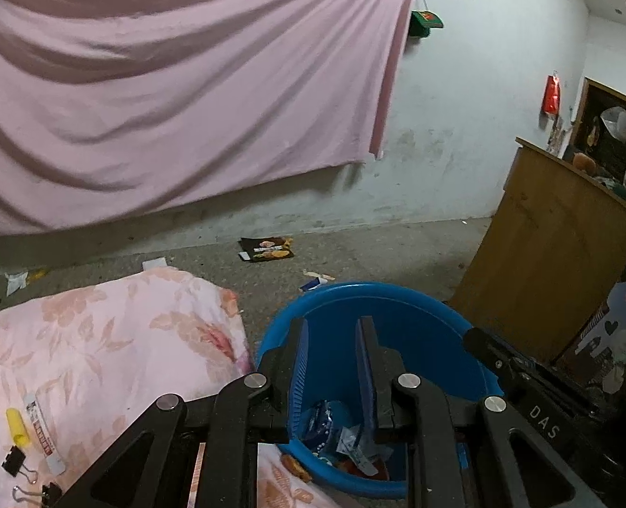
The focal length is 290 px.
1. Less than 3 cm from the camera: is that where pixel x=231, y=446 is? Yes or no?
No
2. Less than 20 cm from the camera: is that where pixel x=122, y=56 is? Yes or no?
No
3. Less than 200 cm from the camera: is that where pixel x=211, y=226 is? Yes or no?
Yes
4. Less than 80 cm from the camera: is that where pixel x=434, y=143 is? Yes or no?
No
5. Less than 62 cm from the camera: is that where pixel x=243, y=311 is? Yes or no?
No
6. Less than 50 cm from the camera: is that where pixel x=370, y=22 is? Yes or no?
No
